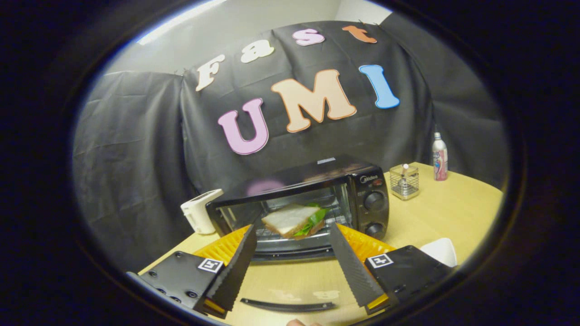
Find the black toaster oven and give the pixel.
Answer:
(317, 190)

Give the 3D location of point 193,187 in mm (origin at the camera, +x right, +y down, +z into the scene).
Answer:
(-679, 146, 837)

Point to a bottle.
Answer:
[439, 158]

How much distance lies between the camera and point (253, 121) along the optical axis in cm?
73.4

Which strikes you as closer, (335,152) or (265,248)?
(265,248)

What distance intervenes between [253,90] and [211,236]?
2.794ft

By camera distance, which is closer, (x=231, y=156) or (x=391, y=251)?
(x=391, y=251)

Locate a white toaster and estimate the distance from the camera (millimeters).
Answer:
(199, 210), 490 millimeters

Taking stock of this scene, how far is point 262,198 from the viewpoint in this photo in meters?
0.244

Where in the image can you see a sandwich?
[294,220]

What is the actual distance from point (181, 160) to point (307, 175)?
0.918 metres

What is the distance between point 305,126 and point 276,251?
2.023 feet

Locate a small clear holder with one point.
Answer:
(404,181)

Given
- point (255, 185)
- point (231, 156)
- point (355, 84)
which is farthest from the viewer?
point (231, 156)

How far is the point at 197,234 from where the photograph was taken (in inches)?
19.87

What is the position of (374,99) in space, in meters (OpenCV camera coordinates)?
(0.416, -0.407, 0.599)

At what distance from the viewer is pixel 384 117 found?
61.5 centimetres

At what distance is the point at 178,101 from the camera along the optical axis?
749 mm

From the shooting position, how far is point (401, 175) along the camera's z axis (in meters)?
0.360

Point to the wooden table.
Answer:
(435, 213)

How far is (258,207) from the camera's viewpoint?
430 millimetres

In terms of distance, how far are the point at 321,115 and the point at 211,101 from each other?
0.706 meters

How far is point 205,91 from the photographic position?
0.754 metres
